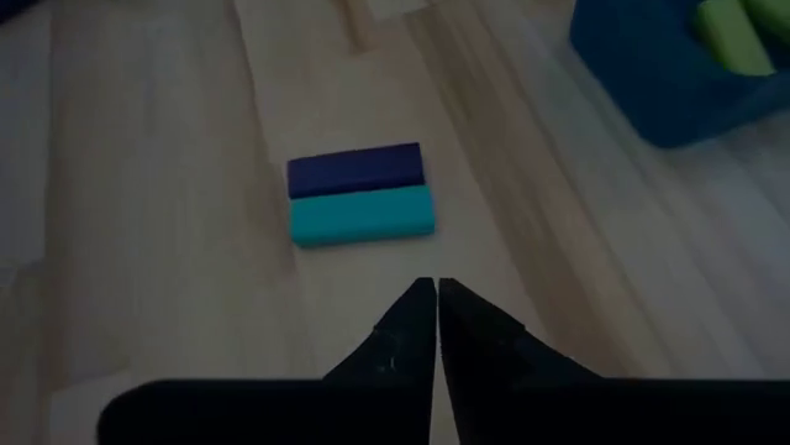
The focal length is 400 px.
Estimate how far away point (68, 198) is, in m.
0.24
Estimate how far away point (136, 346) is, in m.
0.21
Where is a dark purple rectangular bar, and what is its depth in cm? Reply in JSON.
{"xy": [374, 168], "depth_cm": 22.4}
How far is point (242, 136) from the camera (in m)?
0.25
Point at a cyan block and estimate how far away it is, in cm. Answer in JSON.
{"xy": [358, 216], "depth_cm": 21.5}
